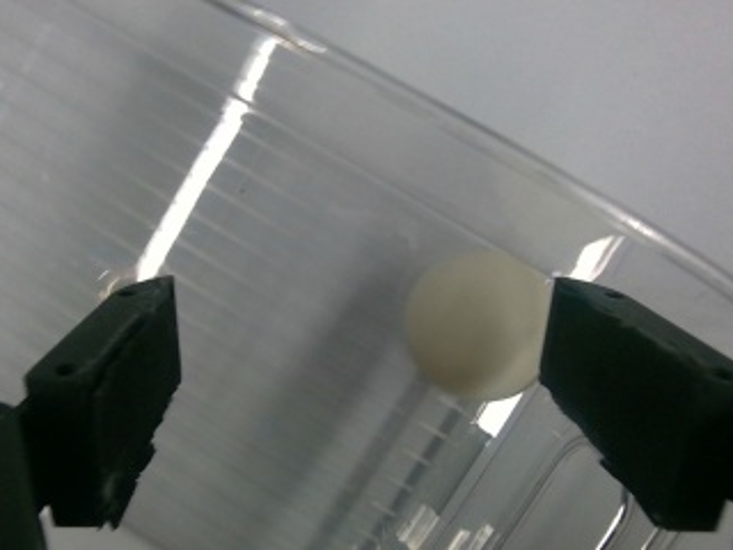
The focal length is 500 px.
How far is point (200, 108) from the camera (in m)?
0.160
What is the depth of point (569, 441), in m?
0.156
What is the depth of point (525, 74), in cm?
15.0
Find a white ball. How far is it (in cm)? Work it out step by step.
Position in the image: (477, 303)
Edge pixels: (462, 395), (486, 253)
Span in pixels = sqrt((486 - 462)**2 + (395 - 253)**2) = 144 px
True span ~ 4.6 cm
Distance = focal length * true span / span in pixels = 500 * 4.6 / 144 = 16.0 cm
